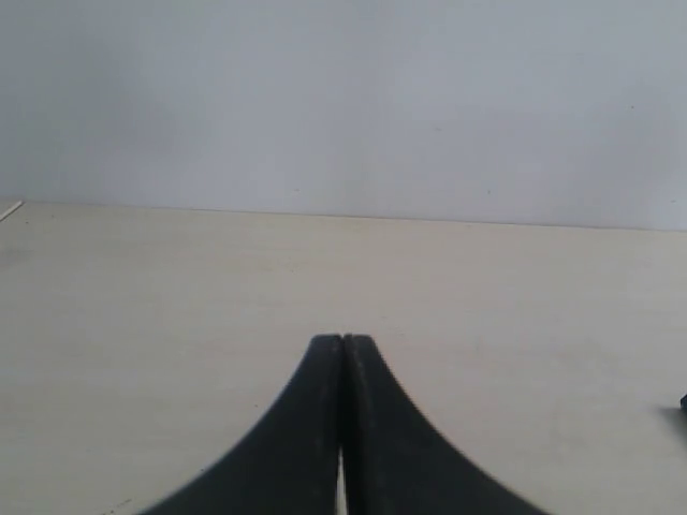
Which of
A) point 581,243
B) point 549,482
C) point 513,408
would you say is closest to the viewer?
point 549,482

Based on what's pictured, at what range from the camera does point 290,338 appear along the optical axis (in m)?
0.45

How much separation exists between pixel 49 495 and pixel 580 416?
0.35 metres

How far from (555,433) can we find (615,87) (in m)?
0.40

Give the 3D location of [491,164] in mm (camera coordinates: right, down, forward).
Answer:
(179, -83, 634)

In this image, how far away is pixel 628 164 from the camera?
631 mm

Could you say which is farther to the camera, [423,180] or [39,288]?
[423,180]

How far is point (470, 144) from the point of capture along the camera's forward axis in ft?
2.04

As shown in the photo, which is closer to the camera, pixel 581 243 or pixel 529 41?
pixel 529 41

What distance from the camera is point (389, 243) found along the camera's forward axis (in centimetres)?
62.0

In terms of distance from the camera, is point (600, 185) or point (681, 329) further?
point (600, 185)

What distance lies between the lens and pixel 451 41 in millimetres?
561

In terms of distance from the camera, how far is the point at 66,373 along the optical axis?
0.41 meters

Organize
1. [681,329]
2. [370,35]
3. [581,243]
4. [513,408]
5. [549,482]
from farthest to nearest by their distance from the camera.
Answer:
1. [581,243]
2. [370,35]
3. [681,329]
4. [513,408]
5. [549,482]

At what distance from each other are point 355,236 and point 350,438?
0.54 m

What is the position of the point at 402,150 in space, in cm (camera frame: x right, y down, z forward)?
(7.2, -9.8, 62.6)

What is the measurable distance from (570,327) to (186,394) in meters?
0.34

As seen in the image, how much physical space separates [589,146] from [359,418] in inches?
24.48

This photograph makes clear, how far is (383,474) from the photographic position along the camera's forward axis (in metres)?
0.07

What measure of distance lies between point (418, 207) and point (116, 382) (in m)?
0.40

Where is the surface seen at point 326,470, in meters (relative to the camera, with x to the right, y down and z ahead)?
(-0.002, 0.030, 0.068)

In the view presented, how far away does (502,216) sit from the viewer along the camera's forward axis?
0.67 m

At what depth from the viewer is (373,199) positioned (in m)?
0.66
